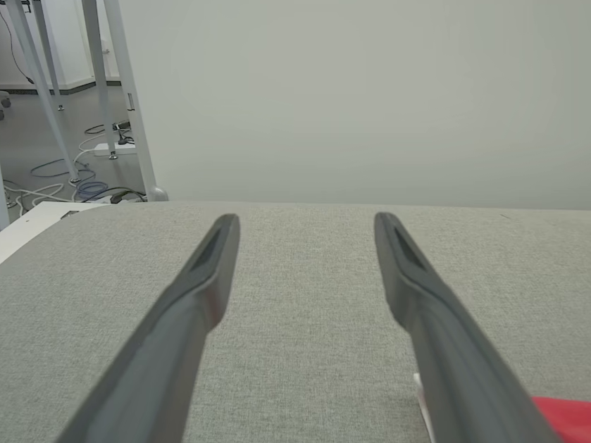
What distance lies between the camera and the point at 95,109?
94.93 inches

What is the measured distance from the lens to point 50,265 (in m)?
0.379

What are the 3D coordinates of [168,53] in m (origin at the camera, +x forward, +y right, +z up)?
(0.616, -0.238, 0.314)

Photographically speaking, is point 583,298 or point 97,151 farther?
point 97,151

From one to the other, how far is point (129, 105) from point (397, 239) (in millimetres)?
737

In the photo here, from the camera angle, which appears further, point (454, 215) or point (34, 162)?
point (34, 162)

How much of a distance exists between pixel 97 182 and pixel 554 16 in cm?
151.4

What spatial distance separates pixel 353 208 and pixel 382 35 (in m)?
0.310

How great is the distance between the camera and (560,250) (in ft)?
1.292

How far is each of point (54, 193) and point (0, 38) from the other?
7.103 ft

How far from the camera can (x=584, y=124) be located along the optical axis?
61.0cm

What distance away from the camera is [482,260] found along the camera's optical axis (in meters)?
0.374

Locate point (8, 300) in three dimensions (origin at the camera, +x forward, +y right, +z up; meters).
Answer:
(0.333, -0.285, -0.079)

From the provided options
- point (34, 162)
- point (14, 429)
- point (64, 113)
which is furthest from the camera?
point (64, 113)

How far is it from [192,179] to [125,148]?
3.546 feet

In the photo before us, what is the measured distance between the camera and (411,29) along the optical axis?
553 mm

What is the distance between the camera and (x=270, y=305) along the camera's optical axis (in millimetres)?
318

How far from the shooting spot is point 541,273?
0.356 metres

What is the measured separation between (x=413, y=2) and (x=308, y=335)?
1.772 feet

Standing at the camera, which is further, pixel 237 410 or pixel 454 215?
pixel 454 215

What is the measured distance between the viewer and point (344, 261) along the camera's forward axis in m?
0.370

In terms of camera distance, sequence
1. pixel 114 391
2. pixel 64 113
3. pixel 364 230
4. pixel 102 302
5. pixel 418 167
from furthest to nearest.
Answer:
pixel 64 113
pixel 418 167
pixel 364 230
pixel 102 302
pixel 114 391

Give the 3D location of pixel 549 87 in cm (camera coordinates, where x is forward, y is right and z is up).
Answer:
(58.1, 44.6, 23.5)
